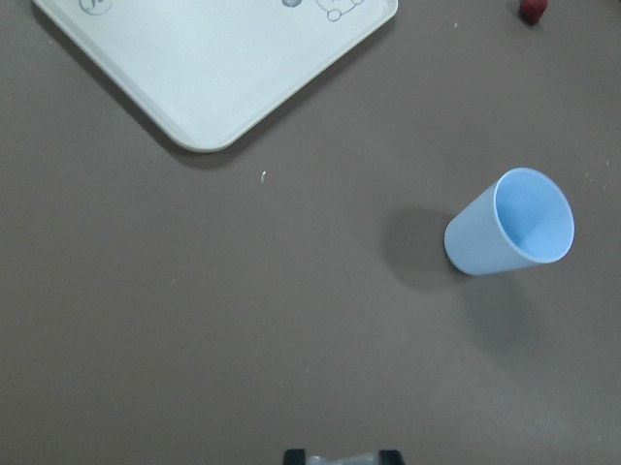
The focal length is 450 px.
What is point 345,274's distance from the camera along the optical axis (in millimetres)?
375

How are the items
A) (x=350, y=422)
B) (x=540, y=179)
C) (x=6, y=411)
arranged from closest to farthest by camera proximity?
(x=6, y=411) < (x=350, y=422) < (x=540, y=179)

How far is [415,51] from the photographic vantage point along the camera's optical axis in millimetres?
487

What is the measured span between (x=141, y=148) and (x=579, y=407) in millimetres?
441

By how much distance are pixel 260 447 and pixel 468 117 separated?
378 mm

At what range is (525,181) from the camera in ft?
1.226

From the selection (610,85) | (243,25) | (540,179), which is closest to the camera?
(540,179)

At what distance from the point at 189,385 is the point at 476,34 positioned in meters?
0.491

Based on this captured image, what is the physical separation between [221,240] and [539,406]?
1.011ft

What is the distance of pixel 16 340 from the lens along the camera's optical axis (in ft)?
0.939

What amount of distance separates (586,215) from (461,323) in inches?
8.53

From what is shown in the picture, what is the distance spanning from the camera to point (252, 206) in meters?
0.368

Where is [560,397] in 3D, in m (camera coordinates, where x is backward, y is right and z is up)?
(-0.403, 0.223, -0.146)

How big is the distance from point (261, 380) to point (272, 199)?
5.67 inches

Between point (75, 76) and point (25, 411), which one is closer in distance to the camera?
point (25, 411)

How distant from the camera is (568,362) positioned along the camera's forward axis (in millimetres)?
418

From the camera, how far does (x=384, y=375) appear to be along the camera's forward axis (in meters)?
0.357

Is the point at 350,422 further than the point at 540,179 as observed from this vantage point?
No

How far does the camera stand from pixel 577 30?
0.600m

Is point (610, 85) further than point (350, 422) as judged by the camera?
Yes

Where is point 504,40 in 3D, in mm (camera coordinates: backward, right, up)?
(-542, 232, 235)

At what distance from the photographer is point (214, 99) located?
38.7 cm

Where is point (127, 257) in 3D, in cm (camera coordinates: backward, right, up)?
(-32.4, -13.2, -1.6)
